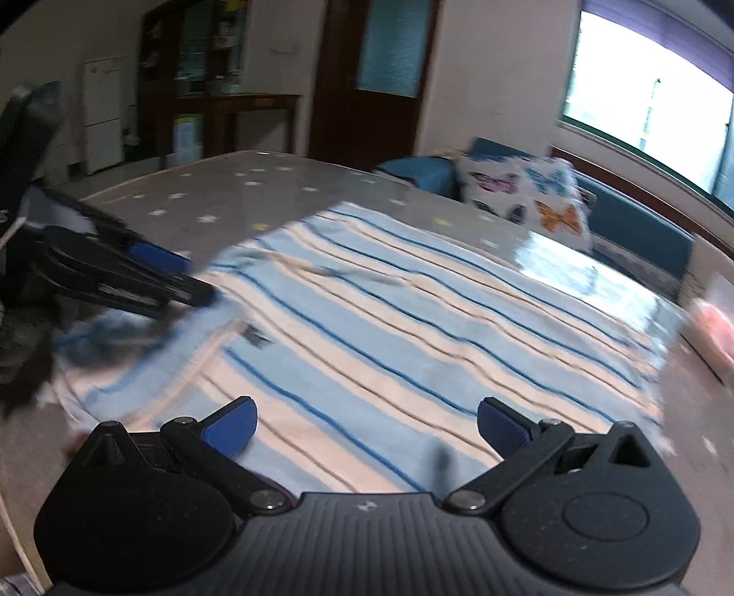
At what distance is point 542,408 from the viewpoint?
209 mm

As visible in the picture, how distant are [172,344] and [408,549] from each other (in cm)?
21.2

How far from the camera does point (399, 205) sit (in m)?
0.501

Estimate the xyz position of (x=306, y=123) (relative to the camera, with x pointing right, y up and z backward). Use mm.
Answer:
(-443, 1447, -2223)

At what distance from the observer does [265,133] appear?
2.436 metres

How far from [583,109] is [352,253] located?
257.7cm

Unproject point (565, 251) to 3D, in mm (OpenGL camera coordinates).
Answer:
(325, 108, -482)

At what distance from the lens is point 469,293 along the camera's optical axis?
0.318m

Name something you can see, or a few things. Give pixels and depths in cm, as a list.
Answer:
- garment [413,311]: 28.3 cm

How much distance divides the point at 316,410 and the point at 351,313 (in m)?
0.100

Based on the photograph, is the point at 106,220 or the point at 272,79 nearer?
the point at 106,220

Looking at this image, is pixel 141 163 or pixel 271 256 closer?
pixel 271 256

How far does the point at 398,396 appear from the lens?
207 millimetres

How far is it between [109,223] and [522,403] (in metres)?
0.323

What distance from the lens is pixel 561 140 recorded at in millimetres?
1830

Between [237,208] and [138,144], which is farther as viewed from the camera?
[138,144]

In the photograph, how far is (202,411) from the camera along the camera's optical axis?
170mm

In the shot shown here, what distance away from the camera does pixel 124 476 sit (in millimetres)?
53
